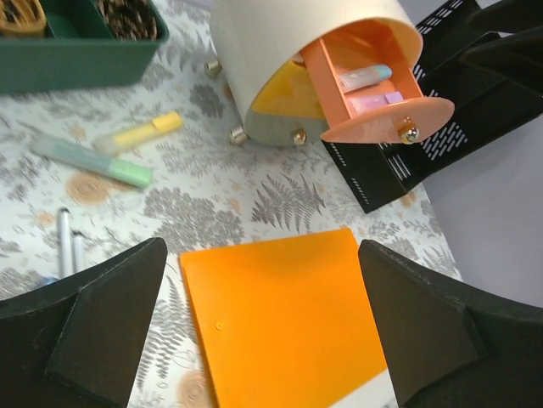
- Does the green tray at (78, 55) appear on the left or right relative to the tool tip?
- left
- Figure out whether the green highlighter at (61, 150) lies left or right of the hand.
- left
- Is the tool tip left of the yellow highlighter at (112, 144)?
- no
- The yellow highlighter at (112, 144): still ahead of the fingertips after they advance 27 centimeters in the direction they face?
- no
